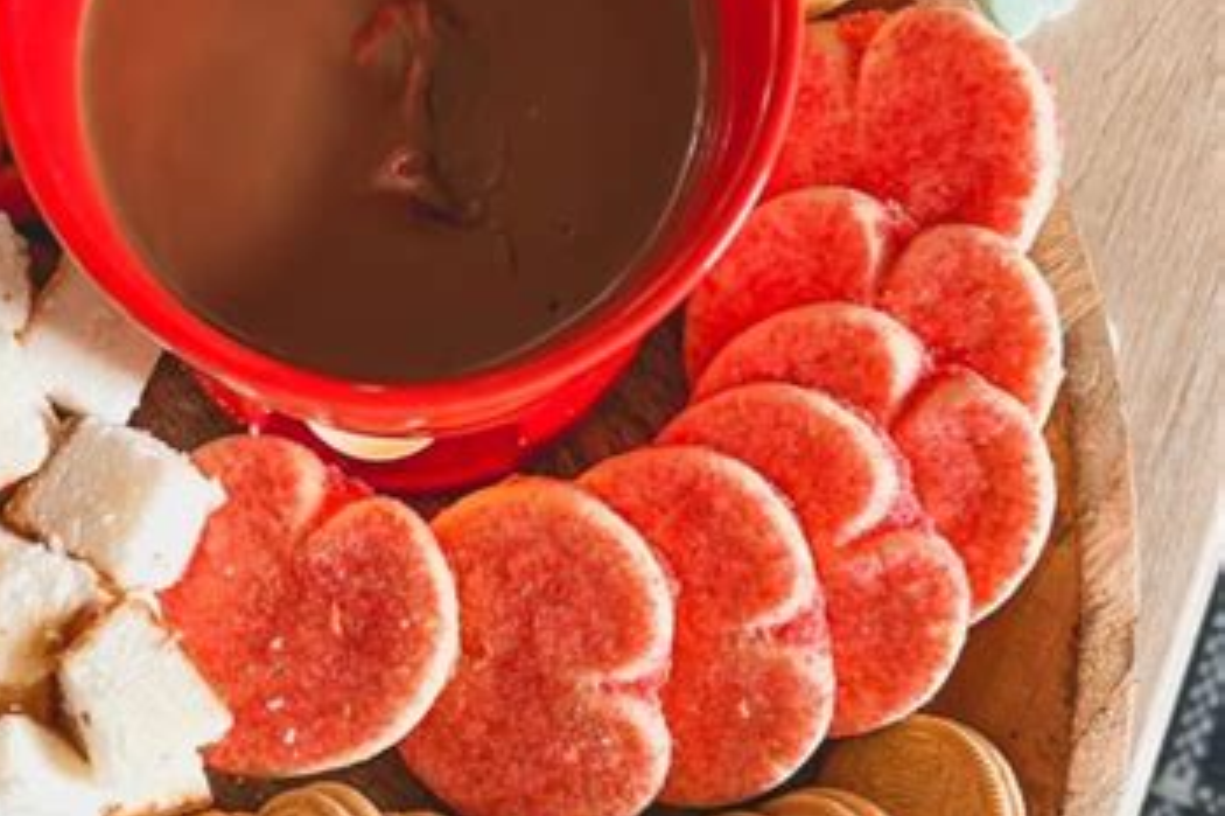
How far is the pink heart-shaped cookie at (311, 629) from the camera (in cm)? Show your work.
Edge pixels: (288, 439), (288, 781)
Real span ≈ 6.0 cm
Span in the image = 781 - 439 = 342 px
Focal length ≈ 2960 px
Distance = focal length * real span / span in the image = 2960 * 6.0 / 342 = 51.9 cm
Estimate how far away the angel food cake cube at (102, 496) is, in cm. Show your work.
Edge pixels: (47, 460), (195, 550)
Real span ≈ 3.0 cm
Span in the image = sqrt((195 - 47)^2 + (550 - 460)^2) = 173 px
Distance = focal length * real span / span in the image = 2960 * 3.0 / 173 = 51.3 cm
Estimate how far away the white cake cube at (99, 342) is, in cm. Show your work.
Edge pixels: (34, 306), (140, 406)
Real span ≈ 2.6 cm
Span in the image = sqrt((140 - 34)^2 + (406 - 306)^2) = 146 px
Distance = focal length * real span / span in the image = 2960 * 2.6 / 146 = 52.7 cm
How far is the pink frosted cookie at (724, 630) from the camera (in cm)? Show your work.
Edge pixels: (654, 444), (745, 802)
Real span ≈ 6.4 cm
Span in the image = sqrt((745 - 654)^2 + (802 - 444)^2) = 369 px
Distance = focal length * real span / span in the image = 2960 * 6.4 / 369 = 51.3 cm
